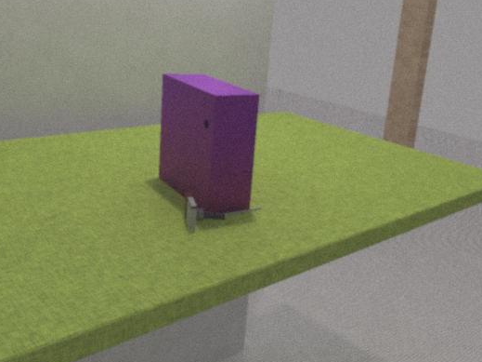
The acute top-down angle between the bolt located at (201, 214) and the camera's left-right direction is 5 deg.
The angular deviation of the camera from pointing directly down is 72 deg.
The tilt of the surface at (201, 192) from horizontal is 90 deg.
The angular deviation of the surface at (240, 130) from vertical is 0 deg.
